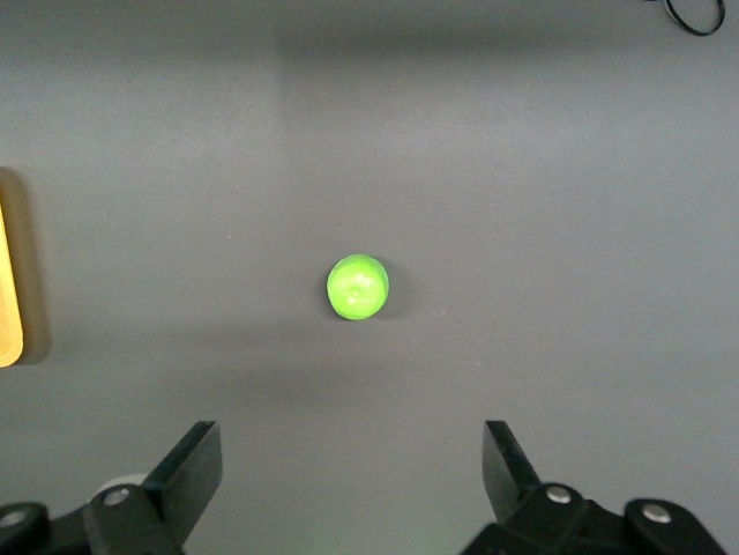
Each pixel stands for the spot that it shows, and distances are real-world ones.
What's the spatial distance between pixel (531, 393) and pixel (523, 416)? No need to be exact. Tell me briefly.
Approximately 4cm.

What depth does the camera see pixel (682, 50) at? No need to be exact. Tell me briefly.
52cm from the camera.

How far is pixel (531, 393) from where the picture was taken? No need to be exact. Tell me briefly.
61cm.

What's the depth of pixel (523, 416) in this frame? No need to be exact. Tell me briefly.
Somewhere near 61cm.

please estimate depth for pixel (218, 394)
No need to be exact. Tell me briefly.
Roughly 62cm.

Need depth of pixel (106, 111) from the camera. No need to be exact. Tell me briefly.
Approximately 55cm.

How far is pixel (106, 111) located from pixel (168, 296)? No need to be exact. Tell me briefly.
Around 24cm.

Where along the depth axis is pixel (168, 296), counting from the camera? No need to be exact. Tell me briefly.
About 60cm from the camera.

